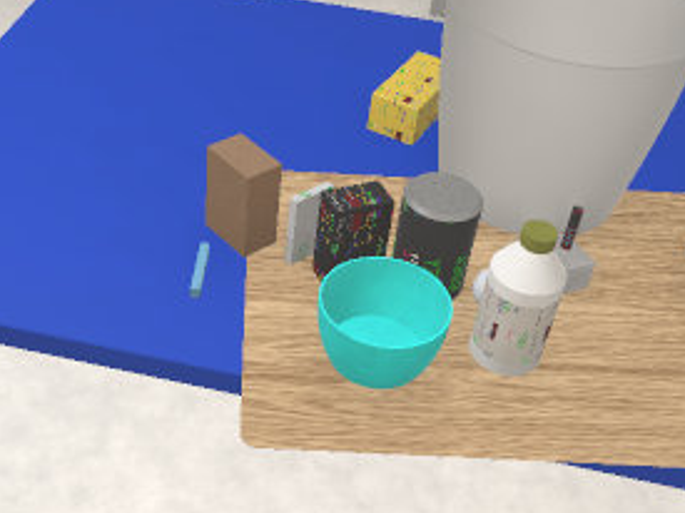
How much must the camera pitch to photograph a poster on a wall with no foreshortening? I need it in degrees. 40
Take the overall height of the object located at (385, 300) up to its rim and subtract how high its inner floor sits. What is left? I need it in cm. 6
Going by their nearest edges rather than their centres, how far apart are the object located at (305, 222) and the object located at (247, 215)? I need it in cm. 3
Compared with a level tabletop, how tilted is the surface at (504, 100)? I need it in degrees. 84
